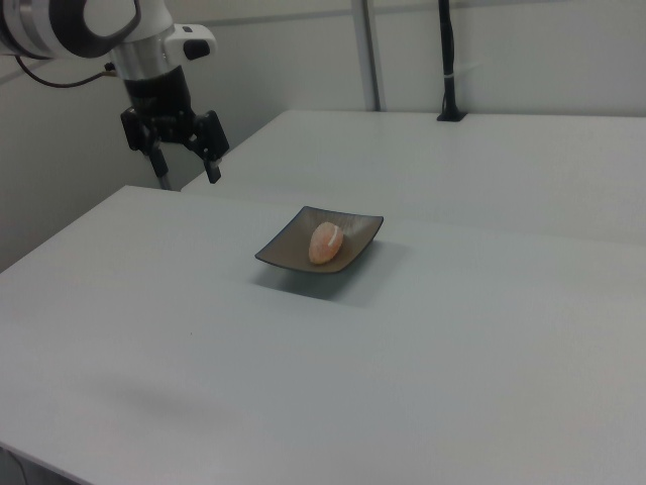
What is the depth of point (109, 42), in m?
0.67
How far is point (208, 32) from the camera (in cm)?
77.9
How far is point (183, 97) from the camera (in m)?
0.80
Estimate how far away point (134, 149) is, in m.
0.88
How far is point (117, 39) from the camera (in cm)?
67.6
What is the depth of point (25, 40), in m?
0.66
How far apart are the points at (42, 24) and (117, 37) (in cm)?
7.6
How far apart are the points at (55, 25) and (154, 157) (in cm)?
28.0
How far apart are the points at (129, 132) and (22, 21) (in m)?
0.24
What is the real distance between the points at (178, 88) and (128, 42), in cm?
8.6
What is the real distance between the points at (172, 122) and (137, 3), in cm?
16.6
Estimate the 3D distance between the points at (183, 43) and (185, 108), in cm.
8.5
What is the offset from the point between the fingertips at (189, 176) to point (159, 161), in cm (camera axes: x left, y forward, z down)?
4.3, 0.3, -2.2
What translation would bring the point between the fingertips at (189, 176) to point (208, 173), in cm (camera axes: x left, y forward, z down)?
-3.5, -3.6, 0.0
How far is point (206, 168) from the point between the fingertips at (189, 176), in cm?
5.3
